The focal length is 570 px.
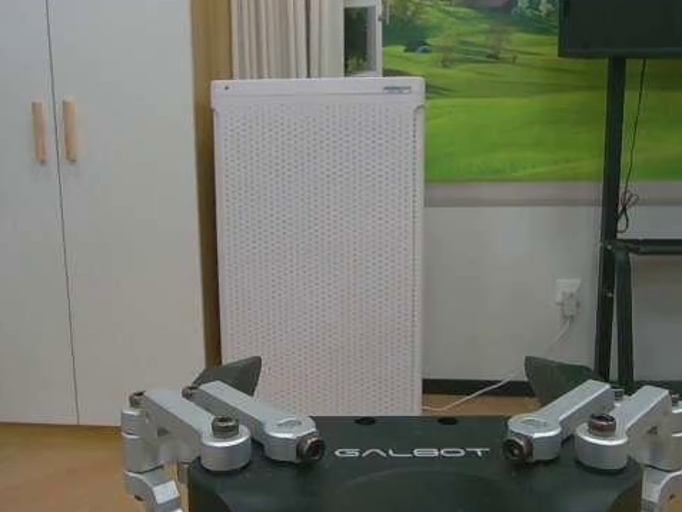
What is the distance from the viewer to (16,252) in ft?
5.36

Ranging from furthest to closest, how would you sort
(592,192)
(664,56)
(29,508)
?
(592,192) > (664,56) > (29,508)

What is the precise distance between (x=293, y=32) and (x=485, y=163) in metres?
0.77

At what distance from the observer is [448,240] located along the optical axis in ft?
6.48

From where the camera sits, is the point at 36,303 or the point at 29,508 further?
the point at 36,303

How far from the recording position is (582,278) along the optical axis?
75.97 inches

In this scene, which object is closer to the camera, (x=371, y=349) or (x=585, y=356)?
(x=371, y=349)

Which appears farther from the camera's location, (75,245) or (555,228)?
(555,228)

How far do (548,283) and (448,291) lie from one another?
0.35m

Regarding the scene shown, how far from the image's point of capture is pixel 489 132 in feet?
6.21

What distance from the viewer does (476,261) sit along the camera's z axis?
197.2cm

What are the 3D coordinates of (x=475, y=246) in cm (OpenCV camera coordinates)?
(47.5, -3.4, 196.4)

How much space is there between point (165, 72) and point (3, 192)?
582mm

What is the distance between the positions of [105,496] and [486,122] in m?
1.59

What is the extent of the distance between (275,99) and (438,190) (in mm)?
735

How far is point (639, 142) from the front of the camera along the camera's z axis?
5.998 feet

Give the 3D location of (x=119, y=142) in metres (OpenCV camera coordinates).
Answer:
(-0.602, -0.311, 1.546)

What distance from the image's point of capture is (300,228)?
1.50 metres

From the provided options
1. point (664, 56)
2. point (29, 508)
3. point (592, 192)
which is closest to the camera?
point (29, 508)

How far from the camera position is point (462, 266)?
1.98 m

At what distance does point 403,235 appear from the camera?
1468mm

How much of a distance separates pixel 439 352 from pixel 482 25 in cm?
115.2

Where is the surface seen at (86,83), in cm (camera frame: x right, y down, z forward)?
(-68.8, -46.8, 153.0)
